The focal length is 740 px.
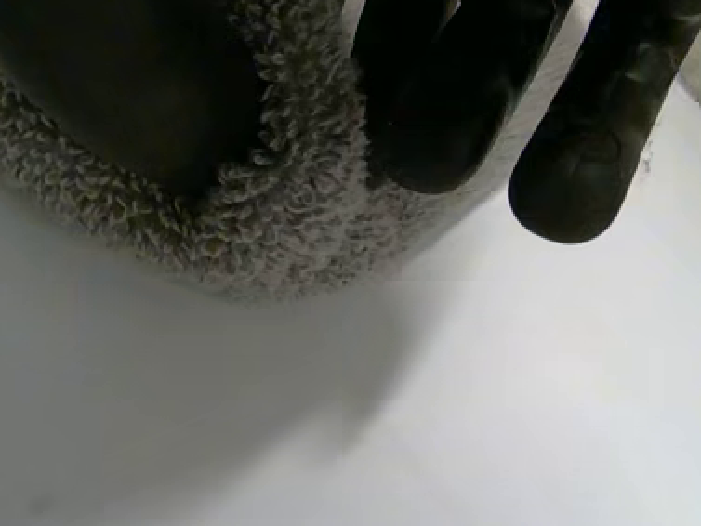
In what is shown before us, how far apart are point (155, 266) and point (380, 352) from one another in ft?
0.180

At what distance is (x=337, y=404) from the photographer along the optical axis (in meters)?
0.144

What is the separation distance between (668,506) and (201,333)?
0.142 metres

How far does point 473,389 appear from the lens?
0.575 ft

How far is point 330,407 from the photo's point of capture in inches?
5.59

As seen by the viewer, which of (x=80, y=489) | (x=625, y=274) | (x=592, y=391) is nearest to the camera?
(x=80, y=489)

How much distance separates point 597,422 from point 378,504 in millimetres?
91

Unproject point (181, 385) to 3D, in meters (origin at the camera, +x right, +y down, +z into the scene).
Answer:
(-0.028, 0.021, 0.123)

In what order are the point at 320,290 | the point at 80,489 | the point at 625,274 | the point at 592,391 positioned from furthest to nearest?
the point at 625,274 > the point at 592,391 > the point at 320,290 > the point at 80,489

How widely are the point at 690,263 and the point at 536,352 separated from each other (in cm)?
16.7

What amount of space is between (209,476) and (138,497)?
0.013 meters

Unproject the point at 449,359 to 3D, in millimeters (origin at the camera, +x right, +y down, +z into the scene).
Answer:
(23, 23, 176)

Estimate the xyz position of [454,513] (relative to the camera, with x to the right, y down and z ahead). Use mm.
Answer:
(21, 50, 147)

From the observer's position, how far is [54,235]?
122 mm

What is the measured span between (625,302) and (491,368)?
0.099 metres

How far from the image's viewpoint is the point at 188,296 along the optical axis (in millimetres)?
134

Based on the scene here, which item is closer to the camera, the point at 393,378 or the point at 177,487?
the point at 177,487

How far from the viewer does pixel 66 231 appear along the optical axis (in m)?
0.124

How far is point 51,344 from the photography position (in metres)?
0.112

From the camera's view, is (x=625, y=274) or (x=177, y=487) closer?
(x=177, y=487)

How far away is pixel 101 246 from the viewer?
12.7 cm

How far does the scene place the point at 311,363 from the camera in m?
0.146

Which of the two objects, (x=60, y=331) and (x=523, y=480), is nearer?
(x=60, y=331)
